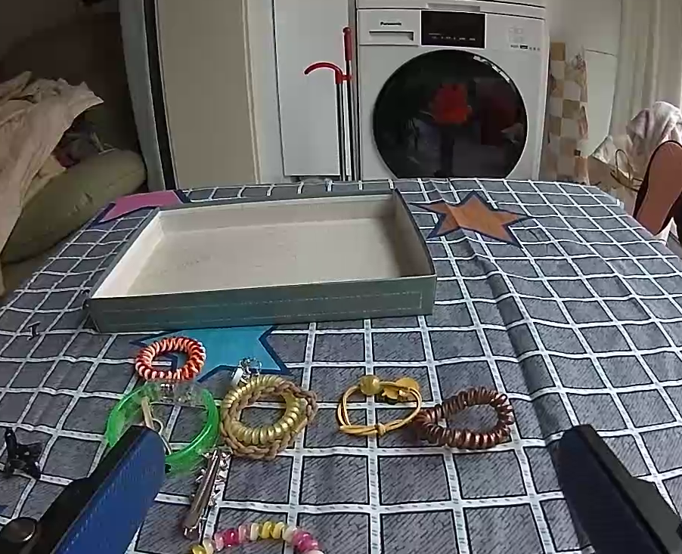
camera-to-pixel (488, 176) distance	1.45 m
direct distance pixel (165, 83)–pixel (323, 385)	1.16 m
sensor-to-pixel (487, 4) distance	1.19 m
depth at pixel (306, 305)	0.36 m
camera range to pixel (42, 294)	0.44 m
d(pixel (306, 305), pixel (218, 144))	1.01 m
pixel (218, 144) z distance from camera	1.24 m
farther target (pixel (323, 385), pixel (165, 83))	pixel (165, 83)
